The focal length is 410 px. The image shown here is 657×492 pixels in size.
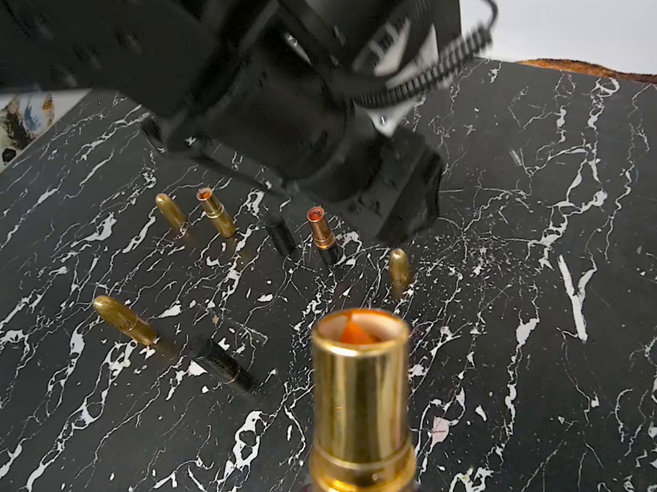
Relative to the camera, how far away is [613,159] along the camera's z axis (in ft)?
1.337

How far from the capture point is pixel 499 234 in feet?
1.281

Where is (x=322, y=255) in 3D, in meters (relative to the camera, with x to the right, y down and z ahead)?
(-0.004, 0.011, 0.412)

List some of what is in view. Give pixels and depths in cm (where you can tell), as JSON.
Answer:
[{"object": "cap", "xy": [398, 271], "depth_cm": 37.2}, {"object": "gold lipstick", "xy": [358, 402]}]

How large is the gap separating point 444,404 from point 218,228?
0.290 m

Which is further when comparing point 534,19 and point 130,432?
point 534,19

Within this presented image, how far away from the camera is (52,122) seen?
747 millimetres

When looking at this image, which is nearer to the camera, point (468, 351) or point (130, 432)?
point (468, 351)

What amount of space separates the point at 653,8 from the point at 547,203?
251 millimetres

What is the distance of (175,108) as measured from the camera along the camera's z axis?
0.148m

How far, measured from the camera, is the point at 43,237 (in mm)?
538

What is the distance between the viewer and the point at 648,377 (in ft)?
0.947

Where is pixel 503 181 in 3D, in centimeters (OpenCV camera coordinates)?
(19.0, -6.4, 42.5)

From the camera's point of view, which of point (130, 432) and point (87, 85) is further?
point (130, 432)

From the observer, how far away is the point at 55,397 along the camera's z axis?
406 millimetres

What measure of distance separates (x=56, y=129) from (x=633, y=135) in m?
0.776

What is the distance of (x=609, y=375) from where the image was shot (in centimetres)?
29.7

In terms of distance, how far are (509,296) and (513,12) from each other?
1.209ft
